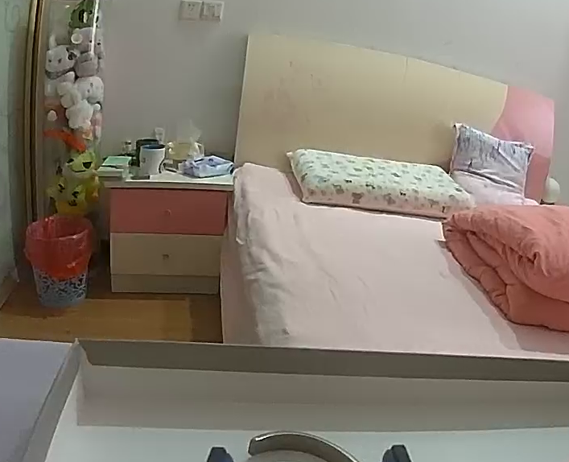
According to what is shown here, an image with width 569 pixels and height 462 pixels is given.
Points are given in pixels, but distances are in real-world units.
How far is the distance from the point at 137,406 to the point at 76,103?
177.8 cm

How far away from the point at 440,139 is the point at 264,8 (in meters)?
0.948

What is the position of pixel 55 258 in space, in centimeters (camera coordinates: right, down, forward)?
(-81.6, 6.6, 163.5)

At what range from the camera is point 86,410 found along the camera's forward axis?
213mm

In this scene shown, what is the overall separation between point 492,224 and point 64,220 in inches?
58.88

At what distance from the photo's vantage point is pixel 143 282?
1852 mm

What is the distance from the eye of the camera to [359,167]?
6.147 ft

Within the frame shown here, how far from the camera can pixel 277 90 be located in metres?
1.978

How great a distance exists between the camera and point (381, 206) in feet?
5.611

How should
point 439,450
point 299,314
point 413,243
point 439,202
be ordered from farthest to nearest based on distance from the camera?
point 439,202 → point 413,243 → point 299,314 → point 439,450

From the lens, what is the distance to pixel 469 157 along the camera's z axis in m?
2.043

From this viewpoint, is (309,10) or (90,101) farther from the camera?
(309,10)

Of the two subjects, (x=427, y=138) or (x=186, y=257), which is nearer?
(x=186, y=257)

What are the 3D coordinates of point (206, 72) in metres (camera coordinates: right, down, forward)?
(-0.323, -0.671, 1.984)

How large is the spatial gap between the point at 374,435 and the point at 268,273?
0.931m

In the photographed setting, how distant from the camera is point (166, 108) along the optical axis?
2.005 meters

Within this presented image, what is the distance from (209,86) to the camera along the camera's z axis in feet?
6.570
